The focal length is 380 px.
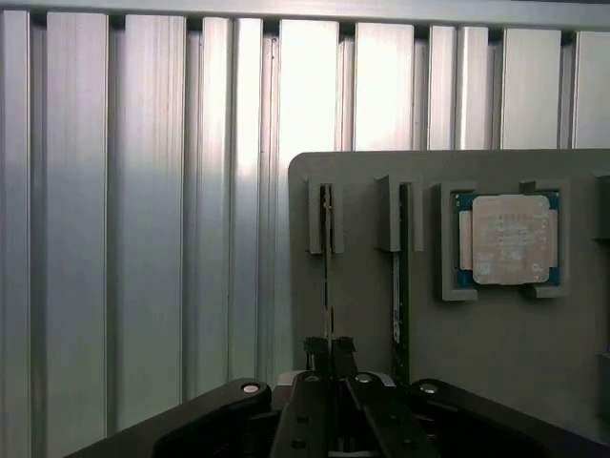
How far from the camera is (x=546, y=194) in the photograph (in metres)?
0.18

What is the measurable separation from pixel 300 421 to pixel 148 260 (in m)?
0.14

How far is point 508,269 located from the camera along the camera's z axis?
0.584 feet

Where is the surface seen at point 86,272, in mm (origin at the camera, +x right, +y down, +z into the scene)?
(-112, 20, 192)

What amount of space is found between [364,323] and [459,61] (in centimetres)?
14.7

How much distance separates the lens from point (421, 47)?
7.86 inches

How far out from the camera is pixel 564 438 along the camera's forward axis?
0.08 metres

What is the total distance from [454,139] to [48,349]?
0.784ft

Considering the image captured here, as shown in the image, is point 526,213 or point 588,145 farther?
point 588,145

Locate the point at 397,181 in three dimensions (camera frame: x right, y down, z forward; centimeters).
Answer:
(4.2, -2.3, 16.8)

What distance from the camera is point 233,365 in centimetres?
19.5

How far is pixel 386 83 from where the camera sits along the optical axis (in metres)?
0.20

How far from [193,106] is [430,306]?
0.16 metres

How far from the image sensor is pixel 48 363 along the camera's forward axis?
192mm

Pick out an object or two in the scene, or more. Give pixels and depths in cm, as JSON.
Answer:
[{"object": "ram", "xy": [326, 259], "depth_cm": 16.6}, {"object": "processor", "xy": [510, 239], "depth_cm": 17.7}]

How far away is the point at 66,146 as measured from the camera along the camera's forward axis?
0.19 m
